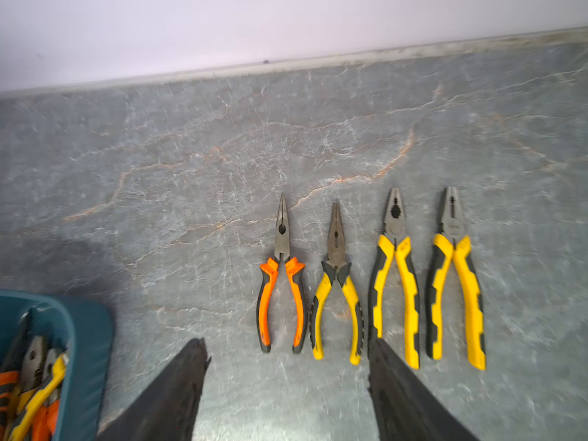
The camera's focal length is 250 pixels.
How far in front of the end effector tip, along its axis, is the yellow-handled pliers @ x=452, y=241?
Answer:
16.7 cm
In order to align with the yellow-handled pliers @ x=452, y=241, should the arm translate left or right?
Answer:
right
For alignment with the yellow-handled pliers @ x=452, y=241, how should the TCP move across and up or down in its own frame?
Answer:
right by 18.1 cm, then down by 5.6 cm
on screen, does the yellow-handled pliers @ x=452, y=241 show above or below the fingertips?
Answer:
above
